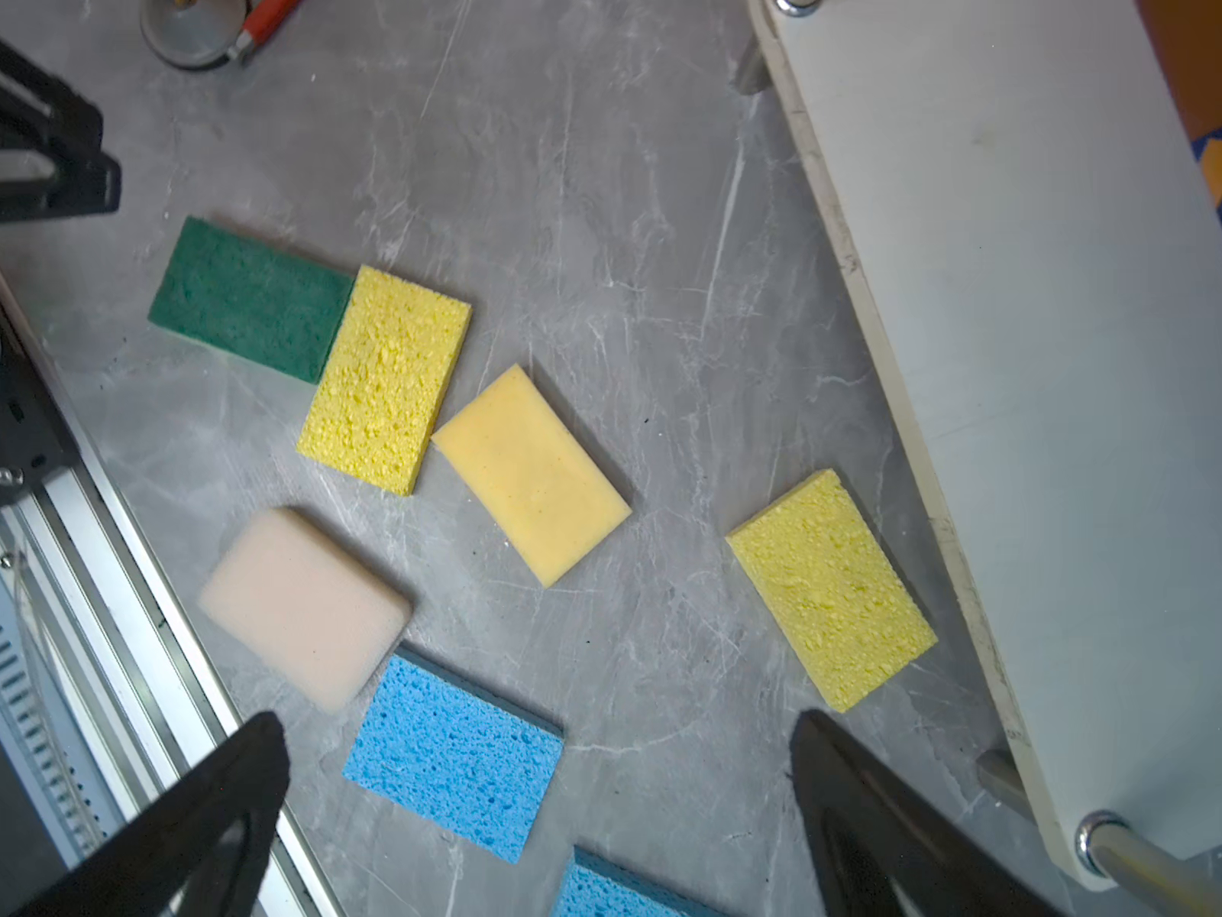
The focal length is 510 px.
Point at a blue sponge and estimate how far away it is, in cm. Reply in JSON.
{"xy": [450, 753], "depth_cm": 32.1}
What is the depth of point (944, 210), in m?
0.29
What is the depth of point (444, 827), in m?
0.32
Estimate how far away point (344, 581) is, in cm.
31.5
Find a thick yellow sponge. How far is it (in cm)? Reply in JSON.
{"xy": [812, 558], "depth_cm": 32.8}
